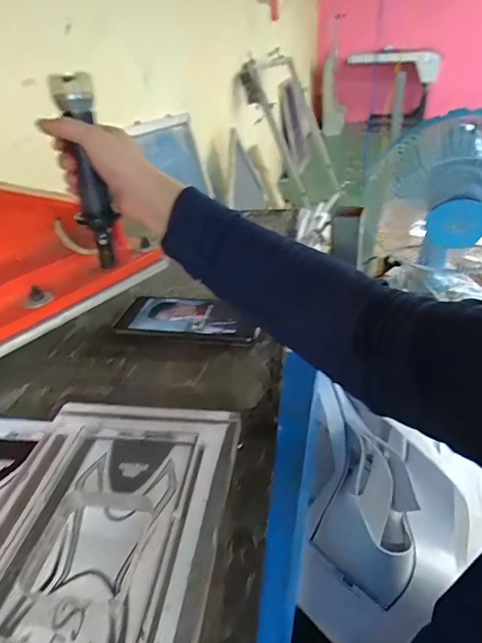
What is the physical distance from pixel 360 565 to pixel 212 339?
289 mm

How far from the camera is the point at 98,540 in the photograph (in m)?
0.29

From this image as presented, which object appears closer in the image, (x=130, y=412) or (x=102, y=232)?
(x=130, y=412)

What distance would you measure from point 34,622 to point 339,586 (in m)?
0.34

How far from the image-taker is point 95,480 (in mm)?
326

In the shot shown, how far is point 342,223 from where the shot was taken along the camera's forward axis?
0.43m

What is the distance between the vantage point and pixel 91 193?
18.32 inches

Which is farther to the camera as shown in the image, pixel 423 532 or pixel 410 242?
pixel 410 242

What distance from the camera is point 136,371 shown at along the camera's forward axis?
17.84 inches

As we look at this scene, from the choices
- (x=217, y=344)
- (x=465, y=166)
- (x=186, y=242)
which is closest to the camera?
(x=186, y=242)

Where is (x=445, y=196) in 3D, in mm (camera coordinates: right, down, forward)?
(441, -269, 959)

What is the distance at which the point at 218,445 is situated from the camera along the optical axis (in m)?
0.35

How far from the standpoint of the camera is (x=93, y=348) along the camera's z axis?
1.594 ft

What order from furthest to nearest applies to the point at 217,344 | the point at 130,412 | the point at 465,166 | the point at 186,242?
1. the point at 465,166
2. the point at 217,344
3. the point at 186,242
4. the point at 130,412

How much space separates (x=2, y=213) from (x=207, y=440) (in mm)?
338

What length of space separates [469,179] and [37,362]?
838 millimetres

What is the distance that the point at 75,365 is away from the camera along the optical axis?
46.1cm

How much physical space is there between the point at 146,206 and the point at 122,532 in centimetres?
27.7

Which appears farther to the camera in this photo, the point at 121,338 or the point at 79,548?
the point at 121,338

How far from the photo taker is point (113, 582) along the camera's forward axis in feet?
0.89

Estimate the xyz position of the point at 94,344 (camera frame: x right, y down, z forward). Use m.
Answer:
(-0.163, 0.025, 0.494)

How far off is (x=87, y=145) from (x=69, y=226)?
0.476ft

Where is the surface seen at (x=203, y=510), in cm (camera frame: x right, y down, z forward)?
(-2.6, 12.9, 30.4)
